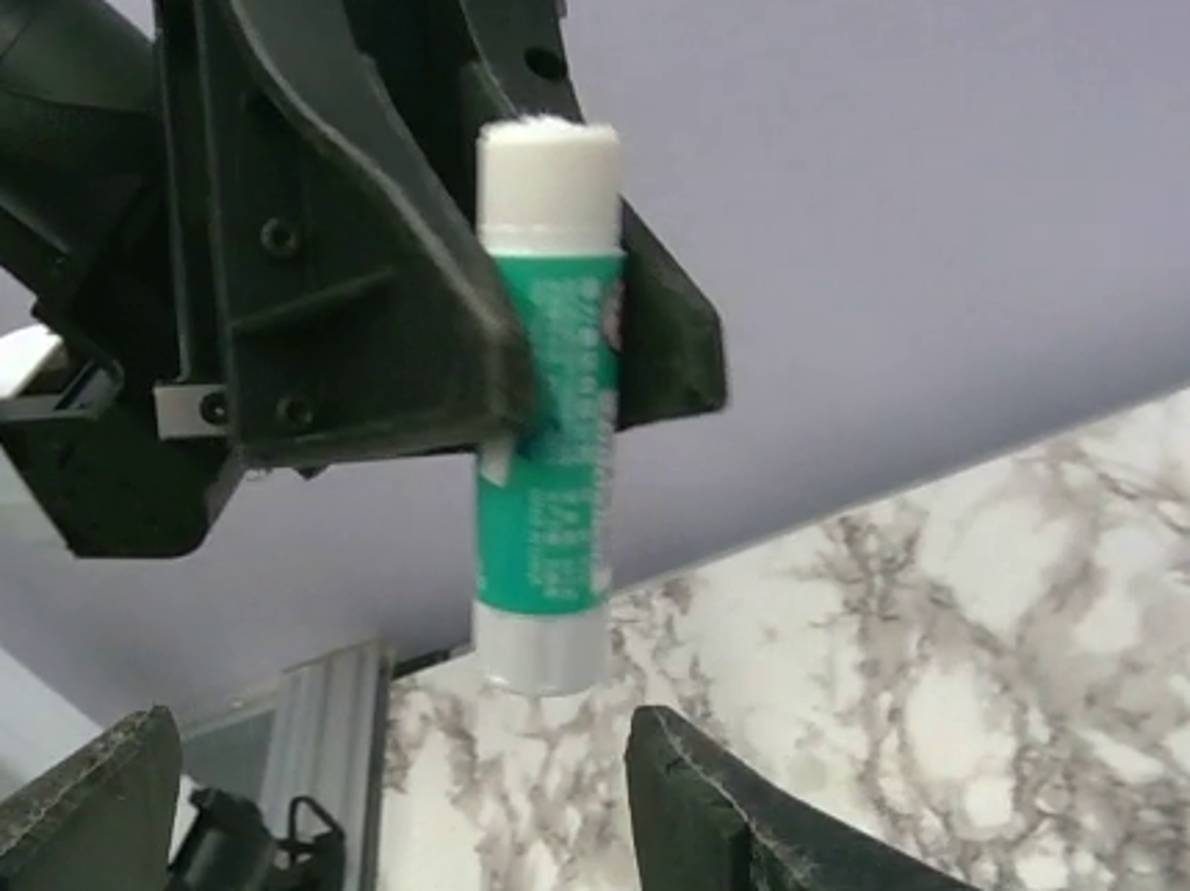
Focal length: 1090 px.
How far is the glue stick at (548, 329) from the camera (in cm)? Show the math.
True size ≈ 7.4 cm
Edges: (546, 696), (550, 120)
Size in the image = √((550 − 546)² + (696 − 120)²) = 576 px
Depth = focal length × true size ÷ size in the image = 1090 × 7.4 ÷ 576 = 14.0 cm
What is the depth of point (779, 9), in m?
0.590
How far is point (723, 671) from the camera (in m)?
0.682
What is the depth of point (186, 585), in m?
0.856
